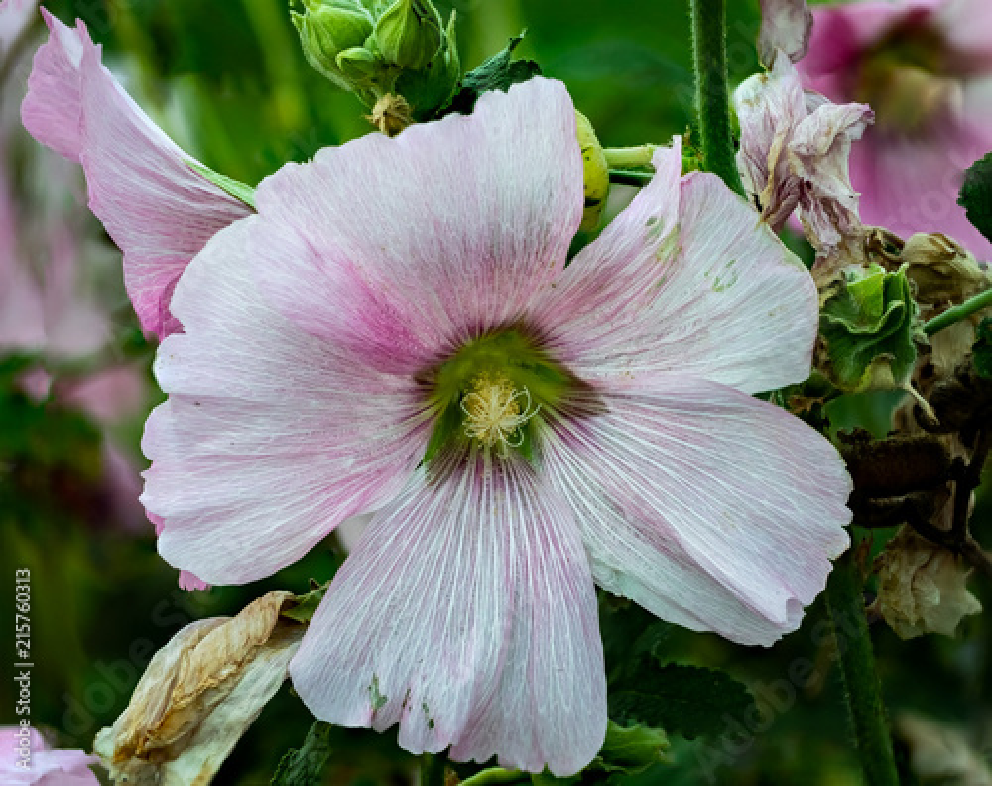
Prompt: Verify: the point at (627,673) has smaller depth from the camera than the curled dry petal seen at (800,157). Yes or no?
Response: No

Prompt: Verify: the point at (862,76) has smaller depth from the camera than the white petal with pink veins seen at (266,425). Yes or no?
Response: No

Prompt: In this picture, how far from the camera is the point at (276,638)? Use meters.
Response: About 0.317 meters

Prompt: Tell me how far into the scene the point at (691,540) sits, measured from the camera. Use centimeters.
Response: About 29.1 centimeters

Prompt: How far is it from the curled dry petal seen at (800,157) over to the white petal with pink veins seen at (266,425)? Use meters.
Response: About 0.092 meters

